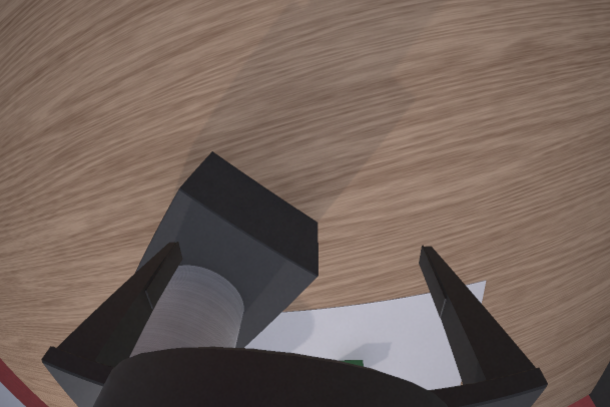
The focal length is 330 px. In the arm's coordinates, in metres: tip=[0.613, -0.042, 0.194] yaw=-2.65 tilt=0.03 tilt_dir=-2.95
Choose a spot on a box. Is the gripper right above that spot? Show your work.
Box: at (241, 240)
Spot straight below the gripper: (306, 148)
Offset right in the image ≈ -0.036 m
Offset up in the image ≈ -0.033 m
Image right, in the arm's axes = (cos(yaw), sin(yaw)) = (cos(-2.65), sin(-2.65)) = (-0.882, -0.472)
Image up, in the arm's axes = (-sin(yaw), cos(yaw)) = (0.472, -0.882)
Move = offset right * image right + offset up * image up = -0.036 * (-0.882, -0.472) + (-0.033) * (0.472, -0.882) = (0.016, 0.046) m
Goal = tip + move = (0.613, -0.042) + (0.016, 0.046) = (0.629, 0.004) m
Length of the move = sqrt(0.016^2 + 0.046^2) = 0.049 m
Lined up (within 0.02 m)? 0.049 >= 0.02, so no
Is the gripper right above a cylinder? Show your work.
Cylinder: at (193, 313)
Spot straight below the gripper: (306, 148)
Offset right in the image ≈ -0.058 m
Offset up in the image ≈ -0.056 m
Image right, in the arm's axes = (cos(yaw), sin(yaw)) = (cos(-2.65), sin(-2.65)) = (-0.882, -0.472)
Image up, in the arm's axes = (-sin(yaw), cos(yaw)) = (0.472, -0.882)
Move = offset right * image right + offset up * image up = -0.058 * (-0.882, -0.472) + (-0.056) * (0.472, -0.882) = (0.025, 0.077) m
Goal = tip + move = (0.613, -0.042) + (0.025, 0.077) = (0.638, 0.035) m
Length of the move = sqrt(0.025^2 + 0.077^2) = 0.081 m
Lined up (within 0.02 m)? 0.081 >= 0.02, so no
